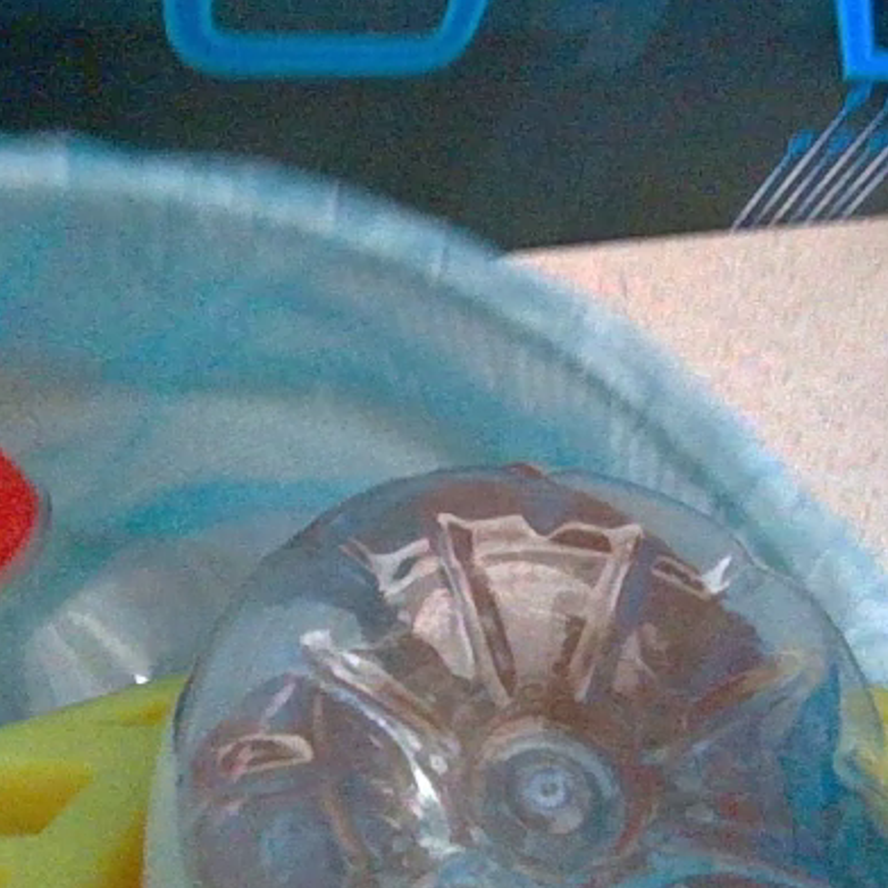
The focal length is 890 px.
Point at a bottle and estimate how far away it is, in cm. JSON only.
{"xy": [541, 757], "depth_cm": 6.4}
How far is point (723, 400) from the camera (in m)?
0.545
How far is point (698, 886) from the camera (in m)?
0.059
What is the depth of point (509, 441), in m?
0.167
